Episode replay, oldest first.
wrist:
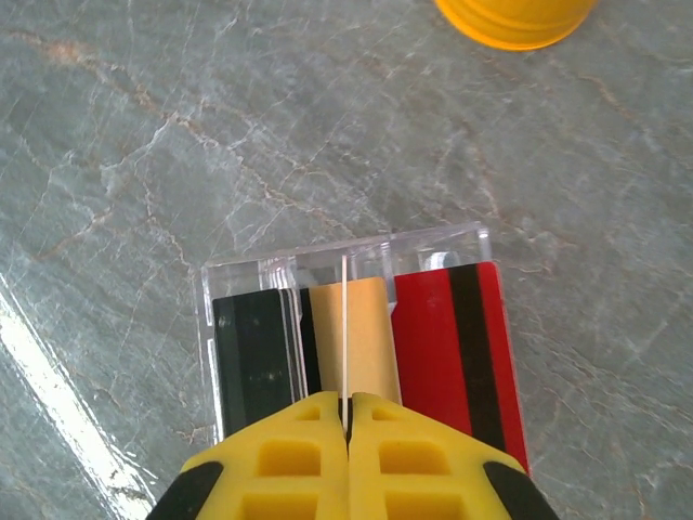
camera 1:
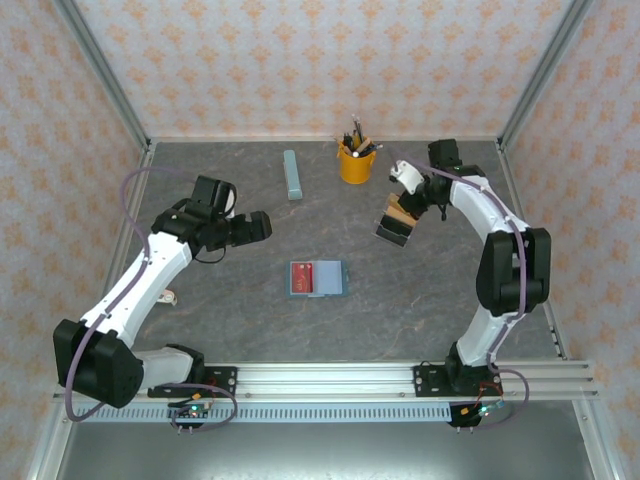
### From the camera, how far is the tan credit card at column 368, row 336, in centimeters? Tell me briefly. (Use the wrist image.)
Estimated at 15 cm.

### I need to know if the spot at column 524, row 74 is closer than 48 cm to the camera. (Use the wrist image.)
Yes.

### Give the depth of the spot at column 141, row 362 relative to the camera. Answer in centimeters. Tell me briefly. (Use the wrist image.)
The depth is 19 cm.

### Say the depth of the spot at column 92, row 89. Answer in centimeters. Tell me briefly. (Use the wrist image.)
Somewhere near 20 cm.

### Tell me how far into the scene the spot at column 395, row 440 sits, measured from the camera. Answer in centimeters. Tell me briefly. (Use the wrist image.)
About 7 cm.

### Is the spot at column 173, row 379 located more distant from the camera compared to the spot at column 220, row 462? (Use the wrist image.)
Yes.

